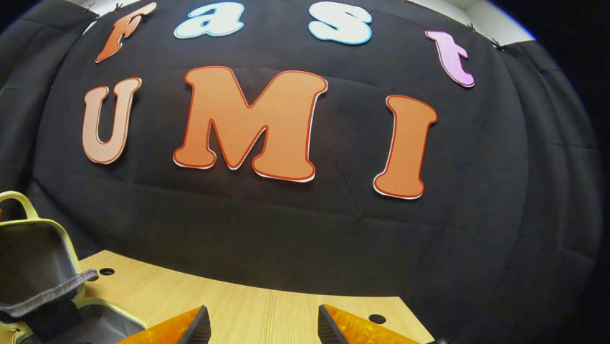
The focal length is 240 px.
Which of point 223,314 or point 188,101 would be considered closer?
point 223,314

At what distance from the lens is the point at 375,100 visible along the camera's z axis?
1.723 feet

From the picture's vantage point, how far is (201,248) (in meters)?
0.558

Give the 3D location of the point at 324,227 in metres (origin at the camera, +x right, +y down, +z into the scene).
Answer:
(0.051, 0.153, 0.560)

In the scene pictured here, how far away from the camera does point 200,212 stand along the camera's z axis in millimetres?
541

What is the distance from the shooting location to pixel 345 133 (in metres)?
0.529

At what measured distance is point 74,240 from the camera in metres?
0.520

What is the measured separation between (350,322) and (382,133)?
0.500m

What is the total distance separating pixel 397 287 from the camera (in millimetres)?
601

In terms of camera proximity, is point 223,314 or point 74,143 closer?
point 223,314

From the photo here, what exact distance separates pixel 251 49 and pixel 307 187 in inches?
16.70

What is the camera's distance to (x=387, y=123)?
532 mm

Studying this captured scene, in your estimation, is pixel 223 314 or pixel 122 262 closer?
pixel 223 314

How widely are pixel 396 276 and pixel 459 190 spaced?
34.2 centimetres

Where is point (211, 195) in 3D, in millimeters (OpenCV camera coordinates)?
(-227, 62, 534)

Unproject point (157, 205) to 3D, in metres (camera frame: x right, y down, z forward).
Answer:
(-0.398, 0.092, 0.531)

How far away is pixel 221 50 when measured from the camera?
50.5cm

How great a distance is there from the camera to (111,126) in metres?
0.496

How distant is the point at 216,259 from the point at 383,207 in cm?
47.7

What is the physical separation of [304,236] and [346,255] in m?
0.133

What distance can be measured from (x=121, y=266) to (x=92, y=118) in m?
0.563
